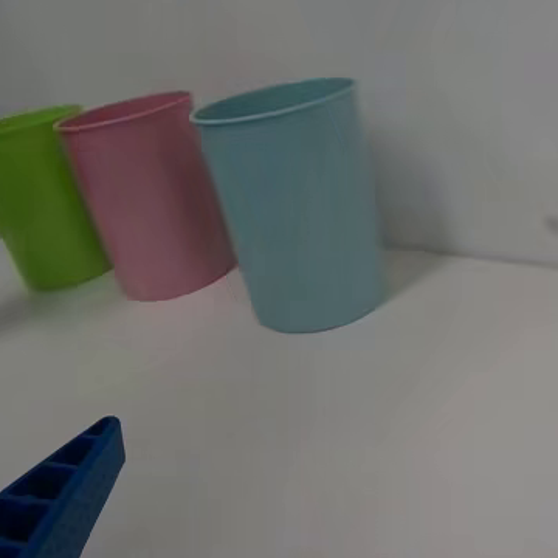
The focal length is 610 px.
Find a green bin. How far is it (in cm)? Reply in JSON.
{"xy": [37, 197], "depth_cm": 76.0}
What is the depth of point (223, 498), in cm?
41.8
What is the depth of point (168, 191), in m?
0.657
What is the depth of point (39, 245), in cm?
78.5
